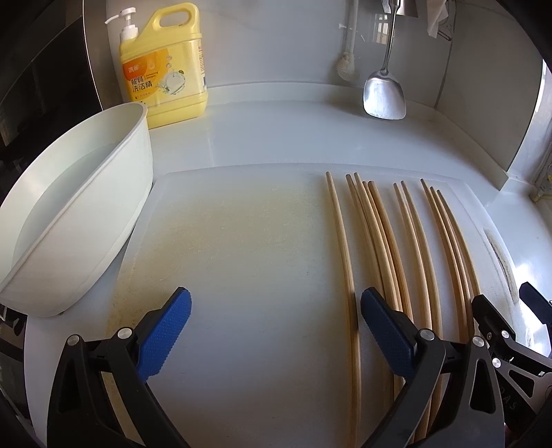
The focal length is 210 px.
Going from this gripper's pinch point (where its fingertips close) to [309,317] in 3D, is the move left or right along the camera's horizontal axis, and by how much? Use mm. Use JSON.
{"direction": "right", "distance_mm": 19}

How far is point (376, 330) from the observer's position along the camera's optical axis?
0.282 feet

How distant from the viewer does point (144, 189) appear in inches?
6.26

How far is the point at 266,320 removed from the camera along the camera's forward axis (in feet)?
0.36

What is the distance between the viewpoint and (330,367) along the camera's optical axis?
0.09 m

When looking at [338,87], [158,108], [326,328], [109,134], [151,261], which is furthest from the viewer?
[338,87]

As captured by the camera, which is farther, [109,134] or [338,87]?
[338,87]

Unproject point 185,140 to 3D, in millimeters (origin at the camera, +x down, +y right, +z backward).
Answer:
(-123, -125, -252)

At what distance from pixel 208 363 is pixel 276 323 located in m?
0.04

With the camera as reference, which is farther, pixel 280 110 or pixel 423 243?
pixel 280 110

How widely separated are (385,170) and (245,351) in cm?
21.0

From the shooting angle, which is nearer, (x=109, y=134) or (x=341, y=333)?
(x=341, y=333)

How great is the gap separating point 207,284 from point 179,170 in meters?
0.14

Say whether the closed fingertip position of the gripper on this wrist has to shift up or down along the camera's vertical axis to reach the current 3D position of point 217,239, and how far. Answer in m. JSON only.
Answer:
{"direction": "up", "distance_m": 0.029}

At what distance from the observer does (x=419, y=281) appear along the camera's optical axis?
0.12 m

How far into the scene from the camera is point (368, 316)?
0.10m

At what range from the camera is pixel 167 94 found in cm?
25.4

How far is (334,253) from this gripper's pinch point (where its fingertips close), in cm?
4.4

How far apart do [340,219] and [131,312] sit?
16.2 cm

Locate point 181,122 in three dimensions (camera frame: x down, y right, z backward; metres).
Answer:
(-0.186, -0.162, -0.303)

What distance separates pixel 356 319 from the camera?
0.352 ft

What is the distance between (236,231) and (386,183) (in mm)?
147

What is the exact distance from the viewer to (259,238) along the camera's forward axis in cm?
14.3

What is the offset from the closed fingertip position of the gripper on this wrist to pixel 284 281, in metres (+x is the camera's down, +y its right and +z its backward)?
(-0.004, 0.005, 0.007)

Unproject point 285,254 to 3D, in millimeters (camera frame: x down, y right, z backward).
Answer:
(16, 6, -135)

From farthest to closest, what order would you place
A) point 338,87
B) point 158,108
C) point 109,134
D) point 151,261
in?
point 338,87 → point 158,108 → point 109,134 → point 151,261

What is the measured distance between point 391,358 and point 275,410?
0.06 m
